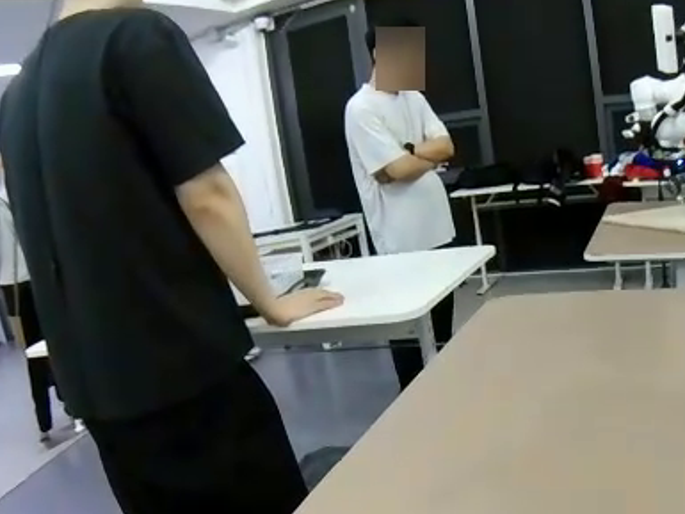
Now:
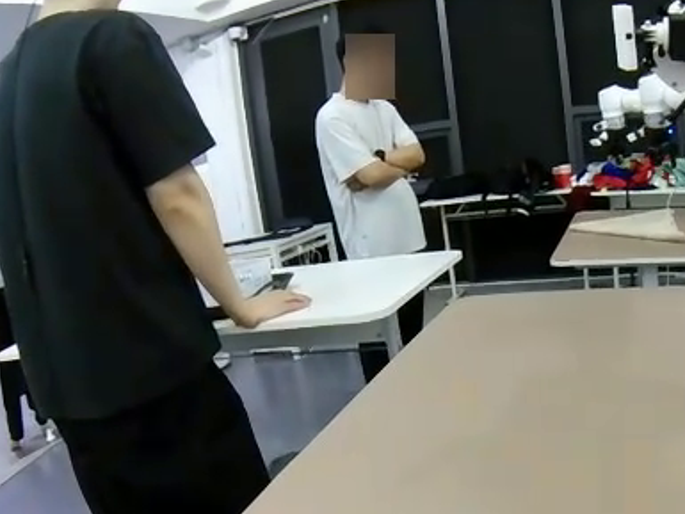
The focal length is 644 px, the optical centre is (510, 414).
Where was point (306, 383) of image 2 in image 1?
[336, 375]
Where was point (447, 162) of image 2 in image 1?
[477, 152]
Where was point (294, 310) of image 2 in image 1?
[326, 309]
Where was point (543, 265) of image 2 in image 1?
[576, 258]
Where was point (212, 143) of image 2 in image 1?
[241, 141]
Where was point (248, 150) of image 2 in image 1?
[276, 138]
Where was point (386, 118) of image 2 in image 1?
[416, 109]
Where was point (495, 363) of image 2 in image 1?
[532, 370]
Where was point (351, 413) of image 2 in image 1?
[387, 422]
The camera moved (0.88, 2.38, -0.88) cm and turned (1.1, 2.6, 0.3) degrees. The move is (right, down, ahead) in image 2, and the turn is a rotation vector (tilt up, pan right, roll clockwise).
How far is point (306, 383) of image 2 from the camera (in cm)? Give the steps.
In image 1: (336, 375)
Lens distortion: too large to triangulate
Estimated depth ≈ 339.4 cm
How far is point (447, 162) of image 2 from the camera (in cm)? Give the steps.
In image 1: (477, 152)
Lens distortion: too large to triangulate
Estimated depth ≈ 477.1 cm
